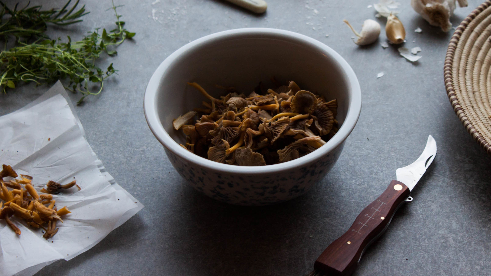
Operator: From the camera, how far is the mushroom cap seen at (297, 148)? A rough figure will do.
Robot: Estimated at 52 cm.
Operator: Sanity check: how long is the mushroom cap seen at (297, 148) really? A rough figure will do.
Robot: I'd put the mushroom cap seen at (297, 148) at 4 cm.
